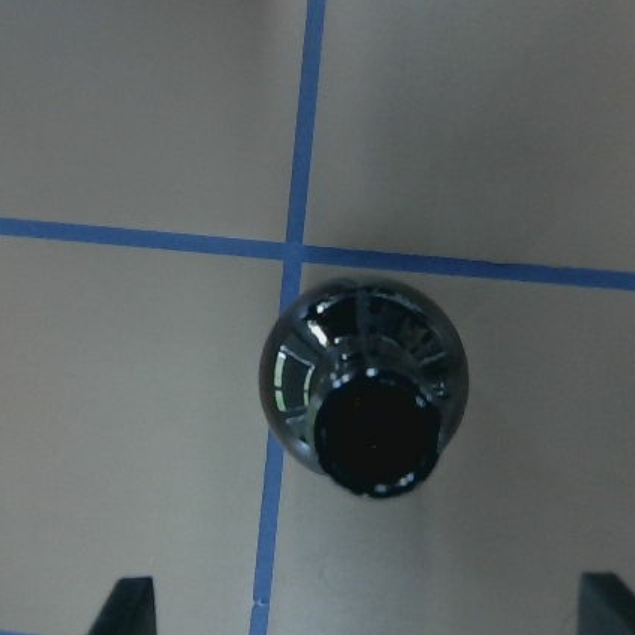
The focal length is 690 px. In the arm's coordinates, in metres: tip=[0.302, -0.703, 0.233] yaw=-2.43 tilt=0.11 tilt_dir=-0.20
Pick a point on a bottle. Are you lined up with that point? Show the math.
Bottle: pixel (391, 403)
Spot straight below the gripper: (356, 436)
Gap right in the picture ~ 0.006 m
Gap up in the picture ~ 0.047 m
Picture right, in the arm's axes = (cos(yaw), sin(yaw)) = (cos(-2.43), sin(-2.43)) = (-0.757, -0.653)
Picture up, in the arm's axes = (-sin(yaw), cos(yaw)) = (0.653, -0.757)
Move = gap right * picture right + gap up * picture up = 0.006 * (-0.757, -0.653) + 0.047 * (0.653, -0.757) = (0.026, -0.039) m
New position = tip + move = (0.302, -0.703) + (0.026, -0.039) = (0.328, -0.742) m
Distance to move = sqrt(0.026**2 + (-0.039)**2) = 0.047 m
Lined up (within 0.02 m)? 0.047 >= 0.02, so no
